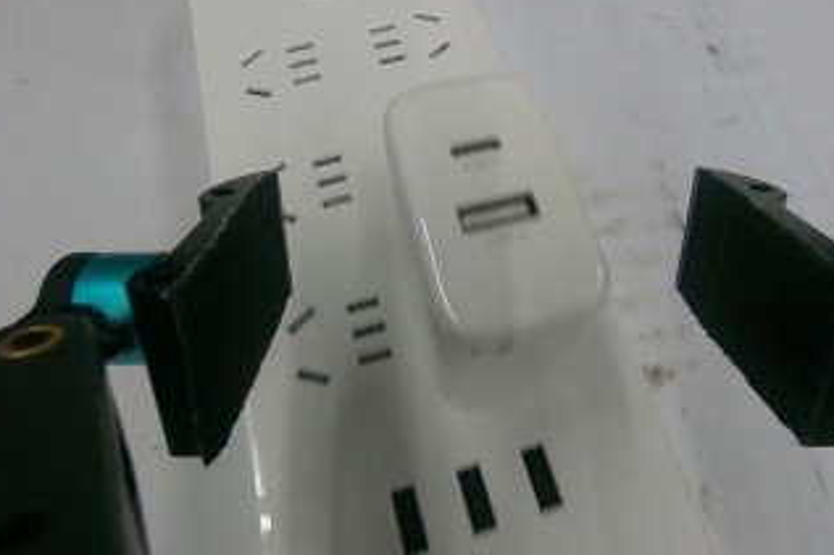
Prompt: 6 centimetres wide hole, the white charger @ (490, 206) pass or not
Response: yep

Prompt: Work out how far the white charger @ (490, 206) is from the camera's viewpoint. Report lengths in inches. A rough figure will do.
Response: about 3 inches

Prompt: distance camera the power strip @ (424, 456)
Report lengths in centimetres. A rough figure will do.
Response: about 12 centimetres

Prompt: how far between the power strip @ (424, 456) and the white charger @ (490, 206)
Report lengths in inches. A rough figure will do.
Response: about 2 inches

